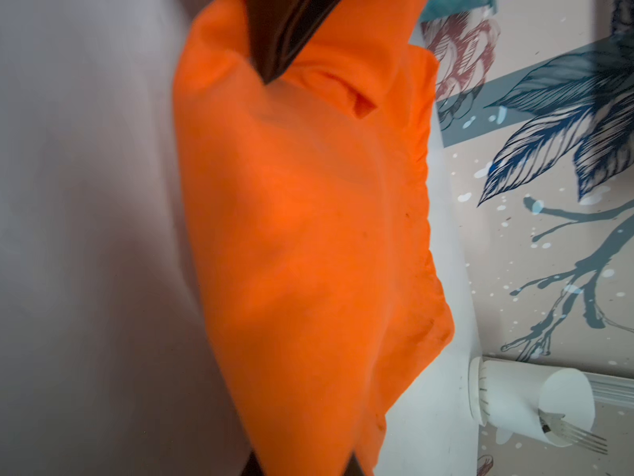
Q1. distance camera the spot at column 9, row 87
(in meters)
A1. 0.059 meters.

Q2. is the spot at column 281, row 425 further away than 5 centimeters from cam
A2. Yes.

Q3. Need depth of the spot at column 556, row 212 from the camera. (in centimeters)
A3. 57.2 centimeters.

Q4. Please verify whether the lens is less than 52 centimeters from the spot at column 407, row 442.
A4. Yes.

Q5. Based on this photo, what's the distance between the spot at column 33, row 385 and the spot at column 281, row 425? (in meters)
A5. 0.062 meters.

